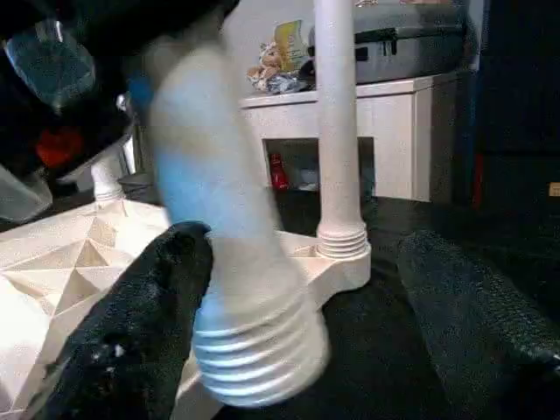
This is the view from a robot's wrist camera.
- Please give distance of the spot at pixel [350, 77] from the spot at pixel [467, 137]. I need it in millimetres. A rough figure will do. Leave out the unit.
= 519
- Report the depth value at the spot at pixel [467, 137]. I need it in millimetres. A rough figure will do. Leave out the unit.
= 715
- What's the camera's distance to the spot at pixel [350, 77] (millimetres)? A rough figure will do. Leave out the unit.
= 312
